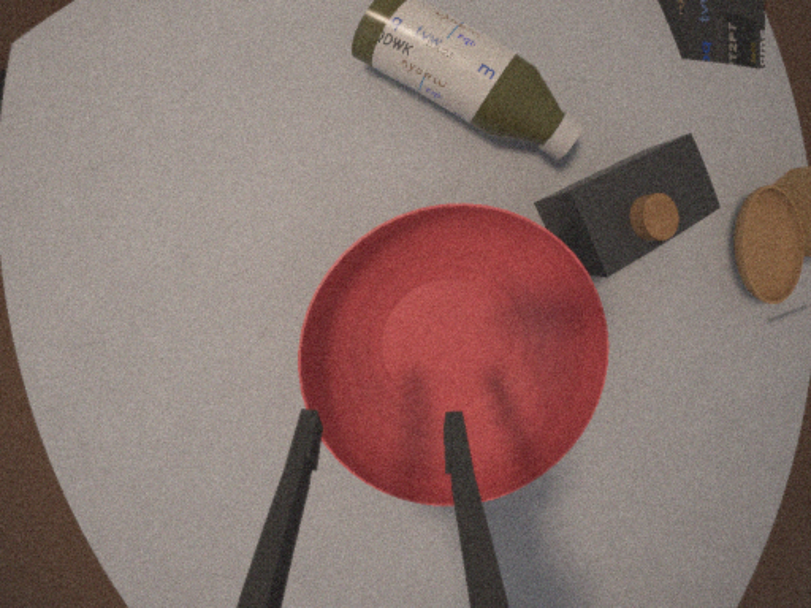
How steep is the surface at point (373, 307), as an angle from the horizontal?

~36°

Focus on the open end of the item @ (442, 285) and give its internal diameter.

~16.4 centimetres

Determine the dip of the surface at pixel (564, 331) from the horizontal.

~52°

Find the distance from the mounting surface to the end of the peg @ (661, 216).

~1.3 centimetres

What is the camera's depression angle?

~82°

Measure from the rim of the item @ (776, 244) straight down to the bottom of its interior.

~2.0 centimetres

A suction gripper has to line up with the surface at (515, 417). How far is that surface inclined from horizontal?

~43°

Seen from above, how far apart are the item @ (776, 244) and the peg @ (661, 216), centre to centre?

~17.4 centimetres

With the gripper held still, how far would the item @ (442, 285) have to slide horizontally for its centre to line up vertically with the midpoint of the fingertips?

~3.8 centimetres

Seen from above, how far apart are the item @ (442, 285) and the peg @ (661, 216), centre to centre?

~13.5 centimetres

